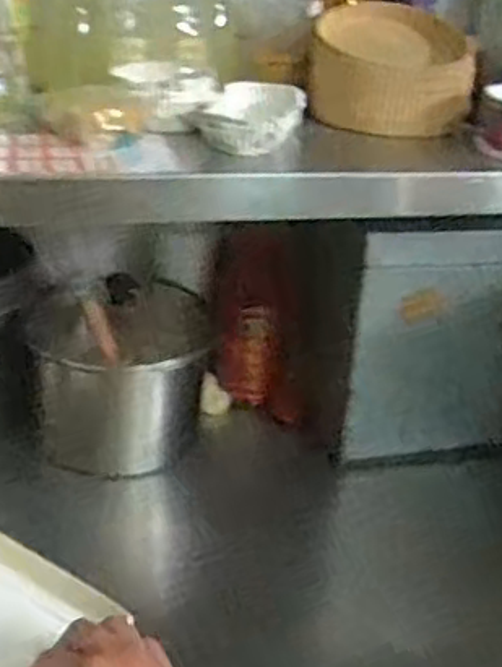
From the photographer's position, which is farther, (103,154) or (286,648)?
(286,648)

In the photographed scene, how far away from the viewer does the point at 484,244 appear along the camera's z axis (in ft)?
2.765

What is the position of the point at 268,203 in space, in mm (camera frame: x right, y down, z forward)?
(17, -128, 885)

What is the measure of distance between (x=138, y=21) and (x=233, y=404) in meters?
0.401

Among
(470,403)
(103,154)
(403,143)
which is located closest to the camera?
(103,154)

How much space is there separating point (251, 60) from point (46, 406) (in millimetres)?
399

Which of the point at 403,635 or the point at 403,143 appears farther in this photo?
the point at 403,635

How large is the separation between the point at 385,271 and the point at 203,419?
10.65 inches

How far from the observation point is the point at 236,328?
943 millimetres

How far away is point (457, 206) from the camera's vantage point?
0.838m

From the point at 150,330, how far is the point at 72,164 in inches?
12.31

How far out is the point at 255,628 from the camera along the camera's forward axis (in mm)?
1010

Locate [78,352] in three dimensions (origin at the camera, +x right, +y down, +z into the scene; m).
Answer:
(-0.182, 0.019, 0.965)

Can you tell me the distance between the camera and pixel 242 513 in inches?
39.23

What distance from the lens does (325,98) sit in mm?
838

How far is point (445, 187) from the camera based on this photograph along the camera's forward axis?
0.831 metres

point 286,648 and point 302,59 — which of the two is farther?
point 286,648

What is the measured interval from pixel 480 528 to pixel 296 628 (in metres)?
0.220

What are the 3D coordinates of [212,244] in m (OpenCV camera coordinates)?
(-0.040, -0.092, 0.925)

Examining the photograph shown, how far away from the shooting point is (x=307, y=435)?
0.949 meters

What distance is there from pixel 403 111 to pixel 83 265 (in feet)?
1.238

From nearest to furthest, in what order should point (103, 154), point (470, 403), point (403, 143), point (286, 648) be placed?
point (103, 154), point (403, 143), point (470, 403), point (286, 648)

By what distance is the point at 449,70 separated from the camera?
0.835m
